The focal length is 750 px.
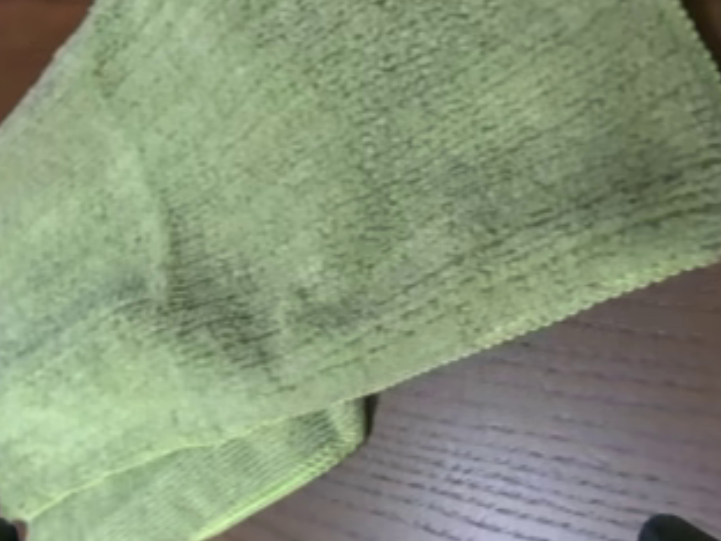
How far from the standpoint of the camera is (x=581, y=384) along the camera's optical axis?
0.554ft

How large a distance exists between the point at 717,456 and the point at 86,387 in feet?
0.57

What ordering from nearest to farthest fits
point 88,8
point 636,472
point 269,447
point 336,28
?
point 636,472 < point 336,28 < point 269,447 < point 88,8

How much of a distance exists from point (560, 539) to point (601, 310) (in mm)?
54

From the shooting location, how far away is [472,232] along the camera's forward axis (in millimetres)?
174

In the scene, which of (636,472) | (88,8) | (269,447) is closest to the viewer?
(636,472)

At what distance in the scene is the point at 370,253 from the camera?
0.602 feet

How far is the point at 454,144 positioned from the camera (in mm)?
178

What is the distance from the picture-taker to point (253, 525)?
8.77 inches

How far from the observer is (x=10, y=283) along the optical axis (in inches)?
10.10

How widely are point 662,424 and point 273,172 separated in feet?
0.36

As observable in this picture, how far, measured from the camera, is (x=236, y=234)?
0.678ft

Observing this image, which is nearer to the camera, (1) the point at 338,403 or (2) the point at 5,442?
(1) the point at 338,403

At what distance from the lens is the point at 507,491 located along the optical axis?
0.18 metres

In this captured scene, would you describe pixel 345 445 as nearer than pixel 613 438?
No

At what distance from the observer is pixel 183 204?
0.719ft

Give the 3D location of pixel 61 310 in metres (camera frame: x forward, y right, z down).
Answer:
(0.239, -0.098, 0.013)

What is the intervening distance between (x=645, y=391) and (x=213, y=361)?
10.7cm

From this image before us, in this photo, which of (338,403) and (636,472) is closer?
(636,472)

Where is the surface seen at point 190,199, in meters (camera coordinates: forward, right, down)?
(0.217, -0.050, -0.020)

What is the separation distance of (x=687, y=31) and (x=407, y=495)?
124mm

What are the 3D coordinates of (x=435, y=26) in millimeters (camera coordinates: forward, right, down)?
(178, 17, -57)

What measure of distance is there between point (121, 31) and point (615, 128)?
14.1cm
